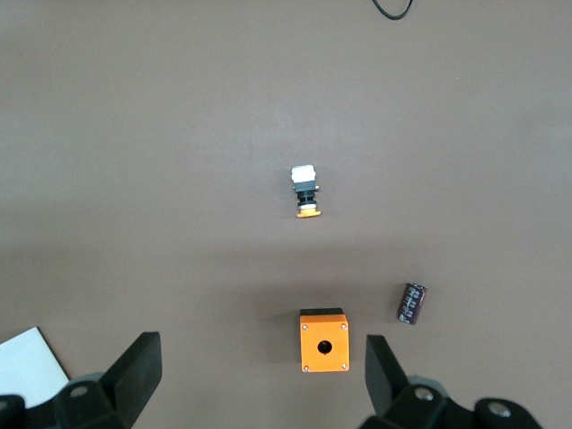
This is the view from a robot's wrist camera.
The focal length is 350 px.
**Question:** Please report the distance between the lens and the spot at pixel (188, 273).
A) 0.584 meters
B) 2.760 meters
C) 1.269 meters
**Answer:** A

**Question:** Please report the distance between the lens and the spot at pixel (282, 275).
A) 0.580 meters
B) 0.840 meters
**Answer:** A

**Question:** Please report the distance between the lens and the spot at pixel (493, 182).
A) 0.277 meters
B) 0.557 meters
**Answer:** B

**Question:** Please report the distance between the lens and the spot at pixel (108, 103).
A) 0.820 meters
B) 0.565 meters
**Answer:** B

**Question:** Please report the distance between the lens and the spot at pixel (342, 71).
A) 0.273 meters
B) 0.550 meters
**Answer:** B

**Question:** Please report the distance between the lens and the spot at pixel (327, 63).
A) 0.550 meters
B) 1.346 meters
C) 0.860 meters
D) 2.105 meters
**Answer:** A

